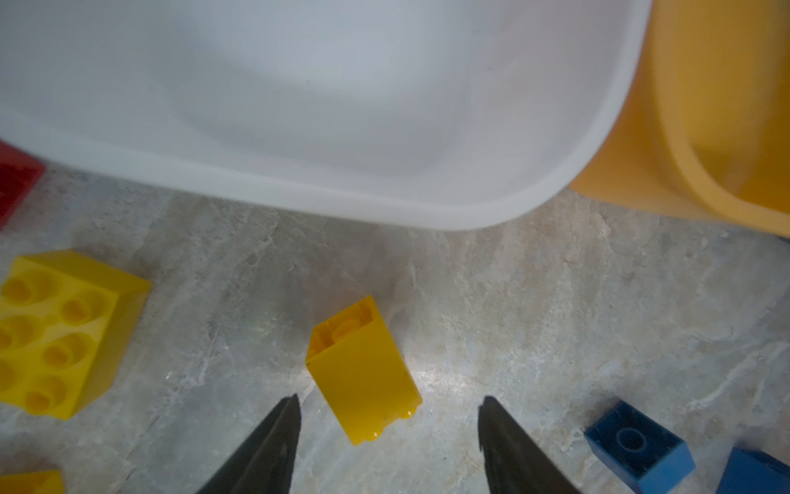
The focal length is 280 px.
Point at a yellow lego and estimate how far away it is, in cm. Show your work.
Pixel: (358, 369)
Endpoints: (323, 394), (399, 353)
Apparent size = sqrt((399 - 323)^2 + (394 - 353)^2) = 86 px
Real size: about 3.2 cm
Depth = focal length * real size / apparent size = 280 * 3.2 / 86 = 10.4 cm
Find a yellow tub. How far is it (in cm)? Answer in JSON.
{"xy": [654, 168], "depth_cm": 8.5}
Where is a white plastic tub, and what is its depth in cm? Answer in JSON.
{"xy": [429, 114], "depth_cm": 12.4}
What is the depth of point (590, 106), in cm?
7.2
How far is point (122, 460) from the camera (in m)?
0.123
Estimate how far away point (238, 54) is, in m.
0.109
